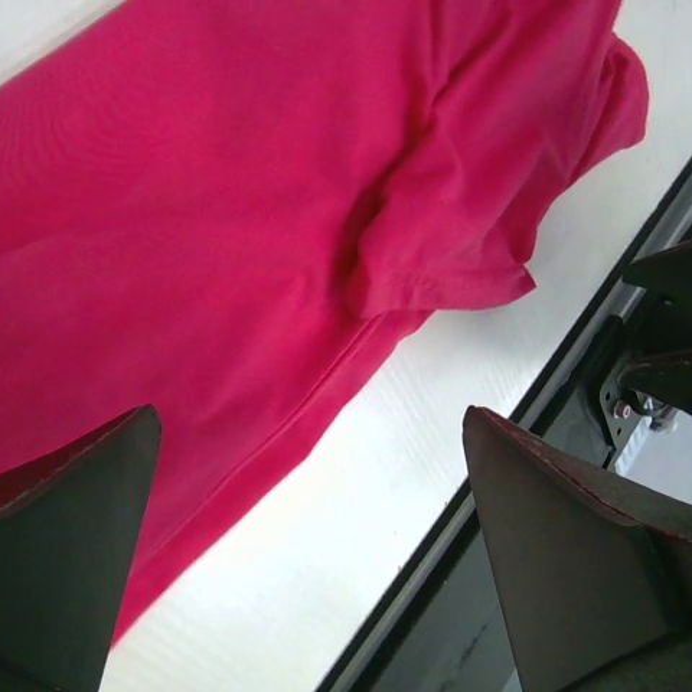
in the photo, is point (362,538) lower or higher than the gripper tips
lower
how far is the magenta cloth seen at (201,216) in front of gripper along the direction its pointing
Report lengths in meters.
around 0.071 meters
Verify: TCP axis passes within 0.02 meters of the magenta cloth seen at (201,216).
no
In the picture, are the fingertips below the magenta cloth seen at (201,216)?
yes
